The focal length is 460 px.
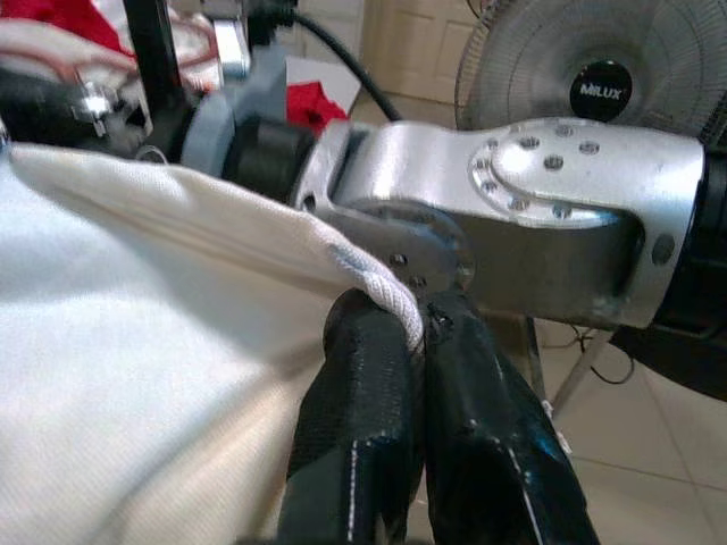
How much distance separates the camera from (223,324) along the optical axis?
0.10 meters

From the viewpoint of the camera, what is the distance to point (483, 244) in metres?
0.13

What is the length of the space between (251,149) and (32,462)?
9.4 cm

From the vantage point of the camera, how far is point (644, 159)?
0.426 ft

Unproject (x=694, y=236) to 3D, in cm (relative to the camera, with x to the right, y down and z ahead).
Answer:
(9.0, -1.0, 12.7)

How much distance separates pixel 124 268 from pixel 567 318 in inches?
5.04

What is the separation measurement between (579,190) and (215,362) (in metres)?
0.10

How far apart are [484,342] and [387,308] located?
0.053 feet

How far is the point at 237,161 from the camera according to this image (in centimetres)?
13.5

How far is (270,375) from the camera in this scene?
9.7cm

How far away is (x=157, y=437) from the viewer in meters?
0.08

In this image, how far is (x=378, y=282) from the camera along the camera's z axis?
0.08 metres

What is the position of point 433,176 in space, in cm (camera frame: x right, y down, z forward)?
(1.9, -2.7, 13.3)

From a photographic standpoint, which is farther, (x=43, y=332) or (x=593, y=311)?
(x=593, y=311)

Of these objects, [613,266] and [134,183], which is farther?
[613,266]

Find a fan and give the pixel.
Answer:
[592, 67]

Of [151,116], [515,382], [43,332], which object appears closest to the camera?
[515,382]

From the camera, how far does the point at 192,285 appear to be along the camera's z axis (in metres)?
0.10
